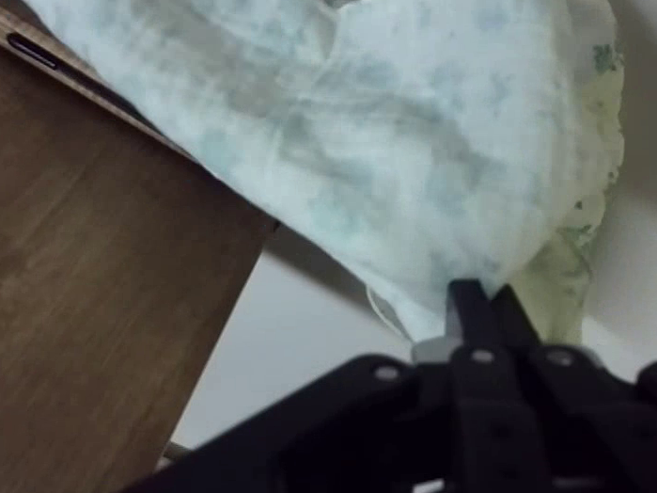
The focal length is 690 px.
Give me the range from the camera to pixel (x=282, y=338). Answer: 39.3 cm from the camera.
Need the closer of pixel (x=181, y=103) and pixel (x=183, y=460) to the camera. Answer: I'd say pixel (x=183, y=460).
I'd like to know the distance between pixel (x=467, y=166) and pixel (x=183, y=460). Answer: It's about 10.8 cm.
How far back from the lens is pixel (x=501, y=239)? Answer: Roughly 16.7 cm.
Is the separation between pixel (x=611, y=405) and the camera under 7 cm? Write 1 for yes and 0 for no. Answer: 0
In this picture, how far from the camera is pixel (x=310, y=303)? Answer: About 37.7 cm from the camera.
